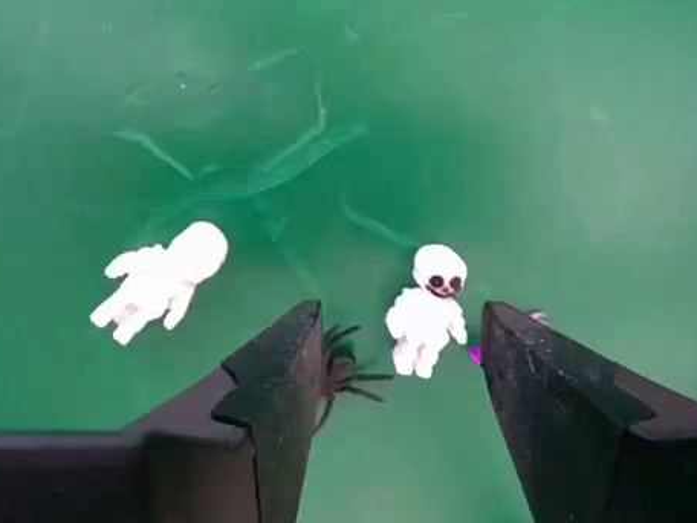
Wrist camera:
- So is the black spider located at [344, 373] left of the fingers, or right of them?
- Should be left.
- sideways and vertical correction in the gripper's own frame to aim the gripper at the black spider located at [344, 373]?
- You'd move 1.7 centimetres to the left and 2.9 centimetres down.
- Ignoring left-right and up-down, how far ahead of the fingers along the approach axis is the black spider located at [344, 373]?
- That'd be 2.5 centimetres.
